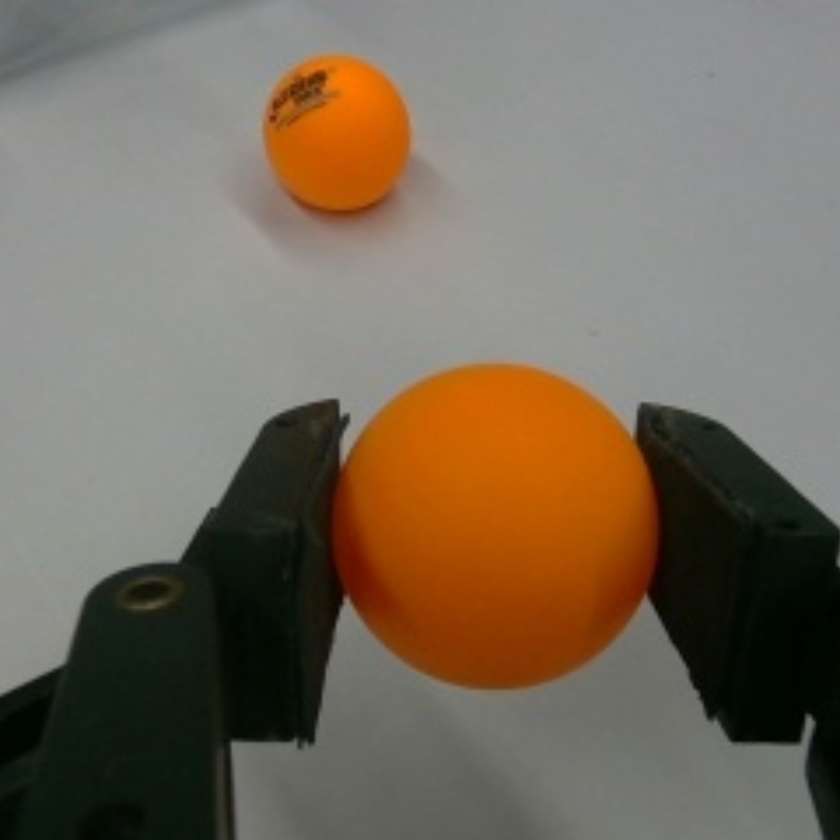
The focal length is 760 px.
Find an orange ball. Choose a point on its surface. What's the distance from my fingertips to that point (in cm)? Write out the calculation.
Where the fingertips would meet: at (485, 463), depth: about 11.2 cm
Orange ball: at (495, 509), depth: about 6.9 cm
Forward = object depth - fingertip depth = 6.9 - 11.2 = -4.3 cm
Right of the fingertips: about -0.3 cm
Down from the fingertips: about 0.2 cm
Total distance = sqrt(forward^2 + right^2 + down^2) = sqrt((-4.3)^2 + (-0.3)^2 + 0.2^2) = 4.3 cm
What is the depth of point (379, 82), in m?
0.195
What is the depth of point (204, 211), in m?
0.214
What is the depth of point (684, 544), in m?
0.078
